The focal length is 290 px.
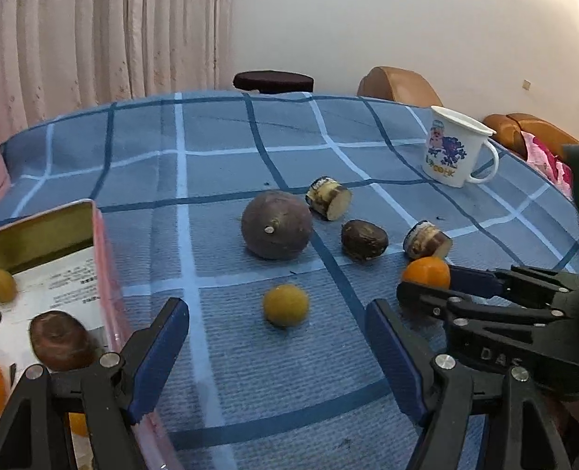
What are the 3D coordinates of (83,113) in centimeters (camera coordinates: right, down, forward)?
(-30.4, -17.9, 31.5)

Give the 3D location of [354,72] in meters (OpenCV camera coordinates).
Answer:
(0.584, -1.408, 2.167)

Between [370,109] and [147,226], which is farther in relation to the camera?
[370,109]

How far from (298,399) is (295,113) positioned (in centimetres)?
38.4

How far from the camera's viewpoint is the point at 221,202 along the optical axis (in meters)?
0.26

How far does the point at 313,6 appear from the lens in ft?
6.07

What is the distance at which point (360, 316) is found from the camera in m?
0.18

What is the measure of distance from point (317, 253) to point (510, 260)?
216 mm

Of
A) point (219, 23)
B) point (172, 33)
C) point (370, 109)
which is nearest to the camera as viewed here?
point (370, 109)

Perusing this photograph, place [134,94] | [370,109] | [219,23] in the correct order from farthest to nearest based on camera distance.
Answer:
[219,23], [134,94], [370,109]

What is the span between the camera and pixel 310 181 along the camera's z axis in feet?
1.03

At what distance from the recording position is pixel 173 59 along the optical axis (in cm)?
148.9

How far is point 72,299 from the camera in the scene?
0.15m

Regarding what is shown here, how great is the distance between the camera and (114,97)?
1078 millimetres

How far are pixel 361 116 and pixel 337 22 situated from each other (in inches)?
86.34

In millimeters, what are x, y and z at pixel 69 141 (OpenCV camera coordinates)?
(-309, -131, 300)

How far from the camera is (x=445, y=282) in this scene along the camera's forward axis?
0.17 meters

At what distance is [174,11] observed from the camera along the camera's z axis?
1.28 meters

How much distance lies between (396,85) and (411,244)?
52.46 inches

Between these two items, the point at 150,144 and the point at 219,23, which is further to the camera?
the point at 219,23

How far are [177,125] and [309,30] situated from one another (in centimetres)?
231.5

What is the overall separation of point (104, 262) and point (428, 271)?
8.03 inches

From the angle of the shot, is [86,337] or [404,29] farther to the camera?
[404,29]
